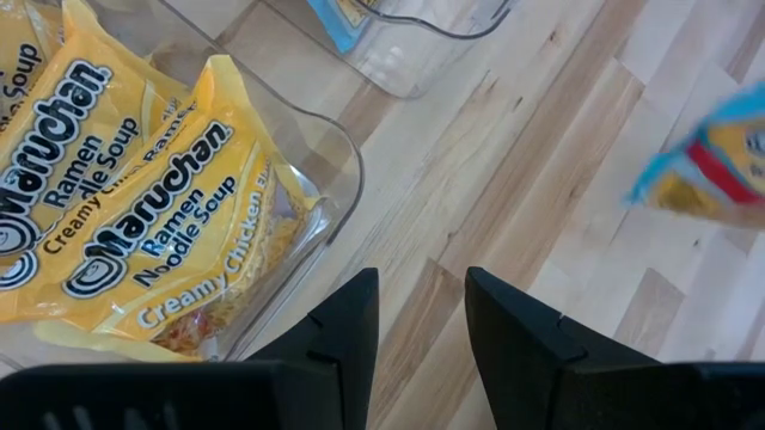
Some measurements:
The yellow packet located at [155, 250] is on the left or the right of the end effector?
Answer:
left
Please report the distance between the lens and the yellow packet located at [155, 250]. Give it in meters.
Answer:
0.169 m
